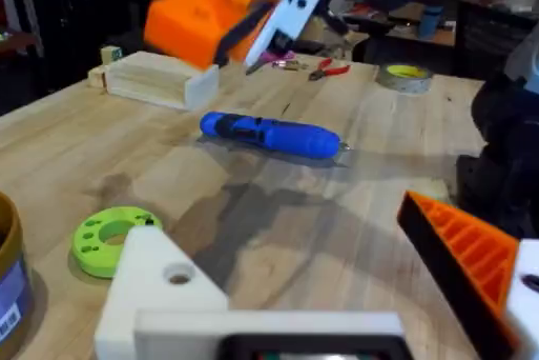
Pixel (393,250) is 0.0 cm above the tabletop.
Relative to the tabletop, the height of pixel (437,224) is 19.2 cm.
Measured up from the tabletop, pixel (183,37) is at 23.4 cm.
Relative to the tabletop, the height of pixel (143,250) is 20.1 cm.
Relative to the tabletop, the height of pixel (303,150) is 1.9 cm.
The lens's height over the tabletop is 28.4 cm.
